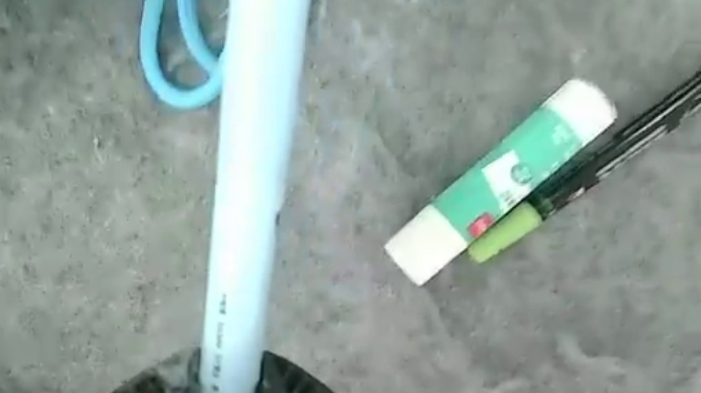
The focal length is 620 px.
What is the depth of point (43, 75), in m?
0.203
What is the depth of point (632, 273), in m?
0.238
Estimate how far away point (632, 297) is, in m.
0.241
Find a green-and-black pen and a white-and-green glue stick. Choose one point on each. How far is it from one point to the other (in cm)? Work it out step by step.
Green-and-black pen: pixel (663, 120), depth ≈ 21.4 cm
White-and-green glue stick: pixel (570, 120), depth ≈ 20.1 cm
Gap across the image ≈ 3.8 cm
Depth gap = 21.4 − 20.1 = 1.3 cm
Total distance = √(gap across the image² + depth gap²) = √(3.8² + 1.3²) = 4.0 cm
